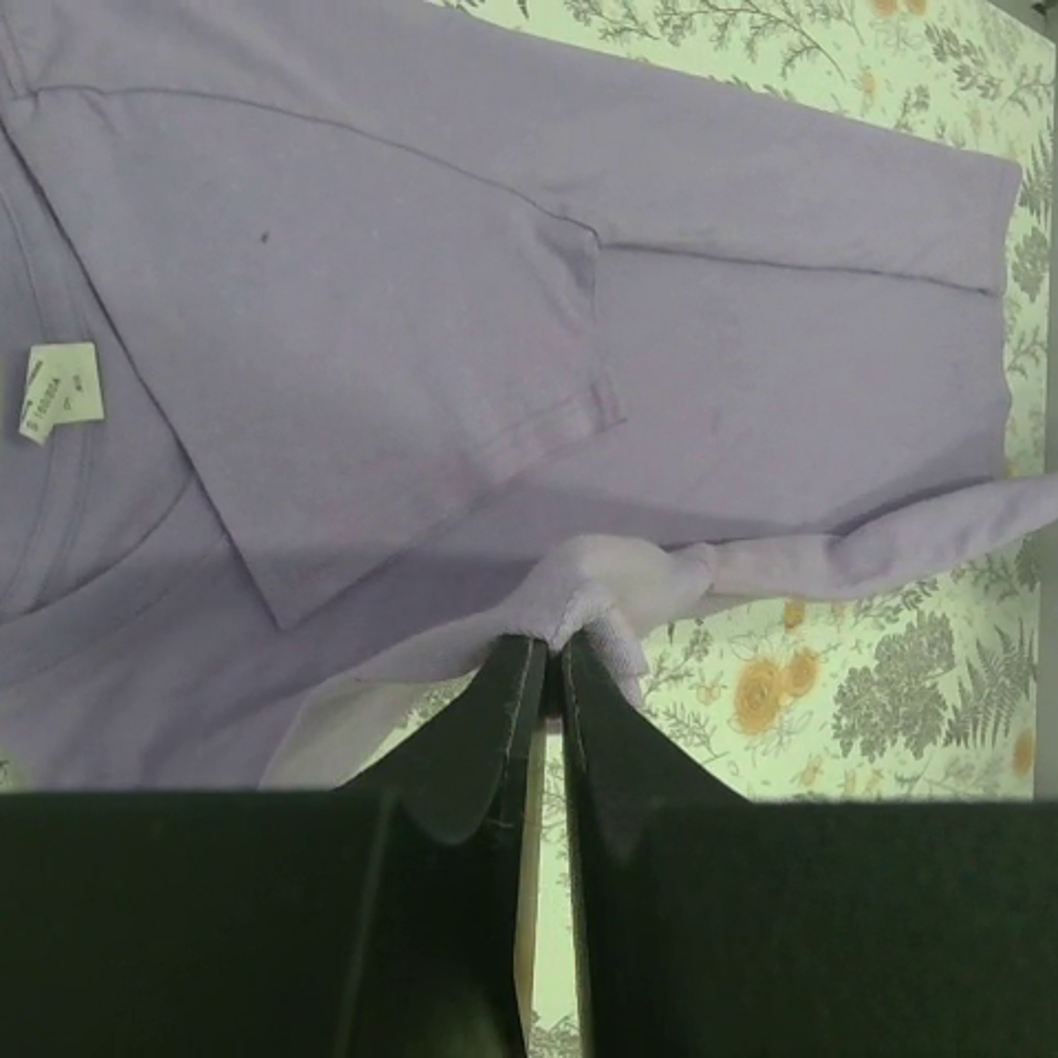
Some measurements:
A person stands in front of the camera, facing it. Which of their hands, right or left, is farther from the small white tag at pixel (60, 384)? left
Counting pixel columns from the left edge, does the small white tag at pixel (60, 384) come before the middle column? yes
